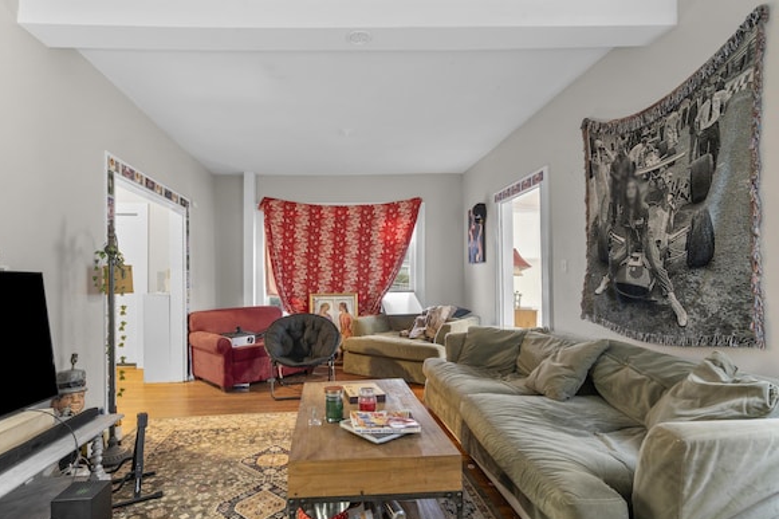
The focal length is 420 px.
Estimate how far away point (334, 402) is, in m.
2.041
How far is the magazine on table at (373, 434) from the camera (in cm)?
178.9
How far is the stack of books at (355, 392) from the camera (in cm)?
249.3
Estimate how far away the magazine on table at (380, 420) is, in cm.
192.0
